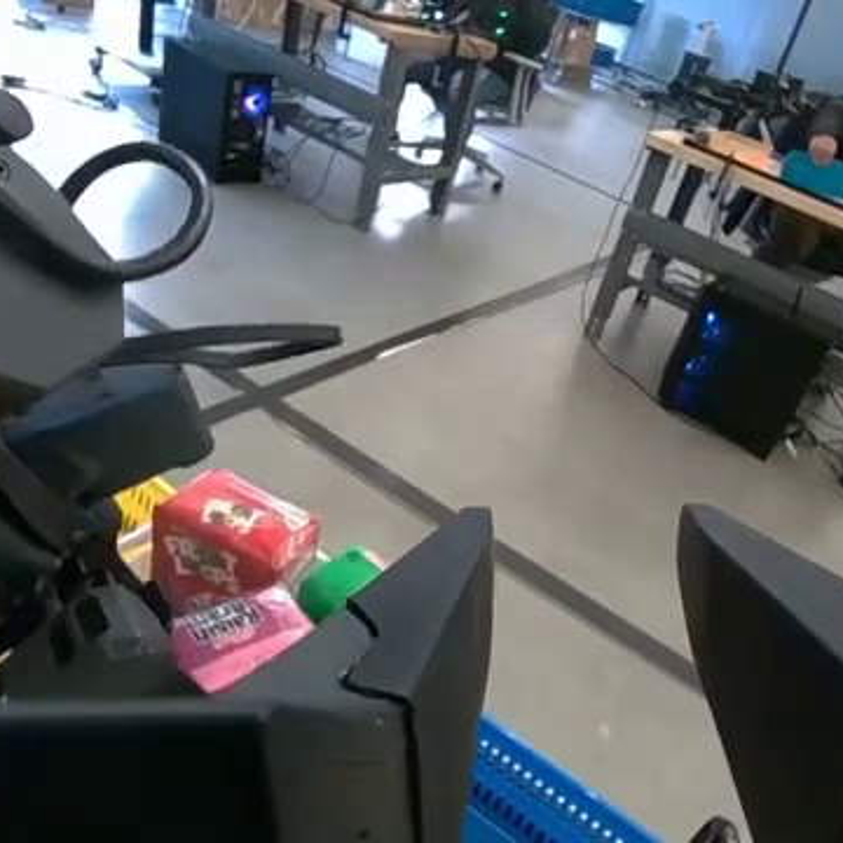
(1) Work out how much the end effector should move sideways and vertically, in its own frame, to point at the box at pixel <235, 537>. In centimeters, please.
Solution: Left 15.5 centimetres, down 13.1 centimetres.
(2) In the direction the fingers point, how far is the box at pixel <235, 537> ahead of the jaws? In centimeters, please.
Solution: 23.1 centimetres.
